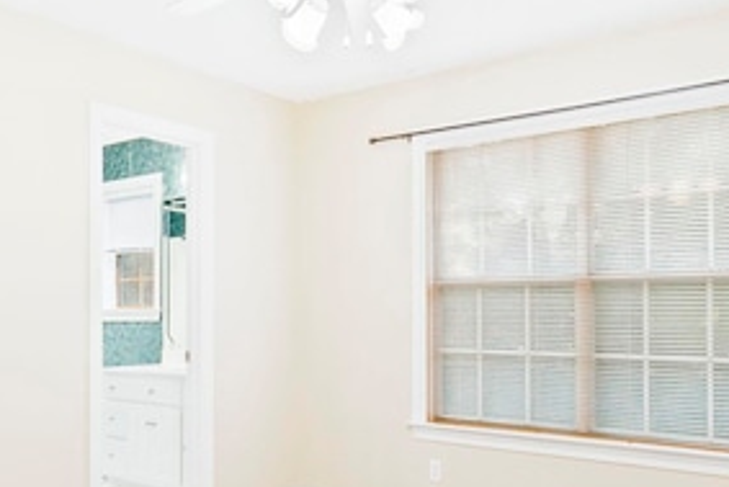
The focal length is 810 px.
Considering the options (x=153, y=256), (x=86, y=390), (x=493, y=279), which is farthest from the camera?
(x=153, y=256)

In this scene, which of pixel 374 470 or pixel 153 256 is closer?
pixel 374 470

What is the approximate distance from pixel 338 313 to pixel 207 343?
86 cm

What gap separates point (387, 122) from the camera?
188 inches

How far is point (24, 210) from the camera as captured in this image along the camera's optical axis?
11.5ft

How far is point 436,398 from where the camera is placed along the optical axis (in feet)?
15.1

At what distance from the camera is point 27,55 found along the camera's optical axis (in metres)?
3.58

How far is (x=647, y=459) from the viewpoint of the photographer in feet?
12.3

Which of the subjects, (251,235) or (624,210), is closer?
(624,210)

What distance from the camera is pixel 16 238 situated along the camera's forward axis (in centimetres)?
348

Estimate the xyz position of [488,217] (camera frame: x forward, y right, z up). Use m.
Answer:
(4.47, 0.66, 0.13)

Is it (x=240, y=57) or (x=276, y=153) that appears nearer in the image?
(x=240, y=57)

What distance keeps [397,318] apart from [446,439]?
73 cm

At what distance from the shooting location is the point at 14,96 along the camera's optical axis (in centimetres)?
351

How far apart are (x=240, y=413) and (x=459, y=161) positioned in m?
1.91

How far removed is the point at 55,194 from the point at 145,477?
7.00ft

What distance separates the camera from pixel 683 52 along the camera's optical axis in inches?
151

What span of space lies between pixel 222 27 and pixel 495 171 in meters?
1.63

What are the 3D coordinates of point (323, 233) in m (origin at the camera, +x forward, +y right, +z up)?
(5.00, -0.27, 0.05)

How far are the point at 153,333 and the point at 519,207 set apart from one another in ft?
9.94

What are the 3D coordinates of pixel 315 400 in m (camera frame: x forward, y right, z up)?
(4.97, -0.32, -0.99)

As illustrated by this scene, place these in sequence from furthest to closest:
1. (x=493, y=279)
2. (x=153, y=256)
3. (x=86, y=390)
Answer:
1. (x=153, y=256)
2. (x=493, y=279)
3. (x=86, y=390)

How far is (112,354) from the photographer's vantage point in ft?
20.1
